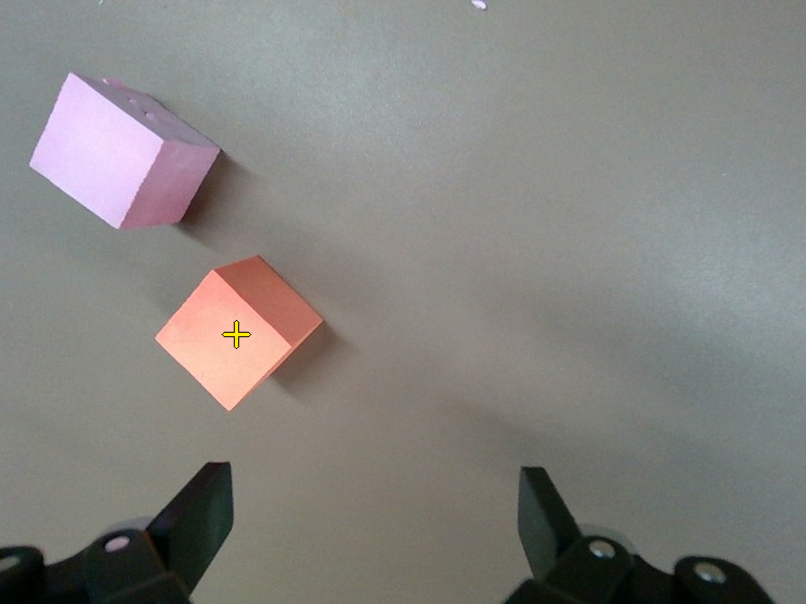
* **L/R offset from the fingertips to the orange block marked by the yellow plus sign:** Left by 8.6 centimeters
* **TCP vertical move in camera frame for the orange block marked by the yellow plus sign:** Up
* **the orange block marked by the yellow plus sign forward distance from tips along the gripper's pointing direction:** 11.5 centimeters
